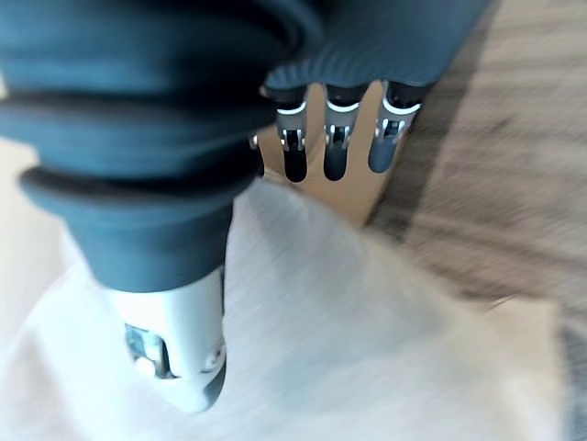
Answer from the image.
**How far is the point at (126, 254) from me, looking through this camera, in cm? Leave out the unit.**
5.2

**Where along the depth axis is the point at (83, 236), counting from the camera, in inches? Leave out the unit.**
2.0

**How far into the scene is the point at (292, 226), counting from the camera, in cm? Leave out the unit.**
12.4

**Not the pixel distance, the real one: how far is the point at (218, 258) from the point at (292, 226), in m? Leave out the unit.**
0.063

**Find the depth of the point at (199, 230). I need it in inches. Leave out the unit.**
2.2

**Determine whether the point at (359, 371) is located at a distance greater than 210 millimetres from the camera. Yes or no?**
no

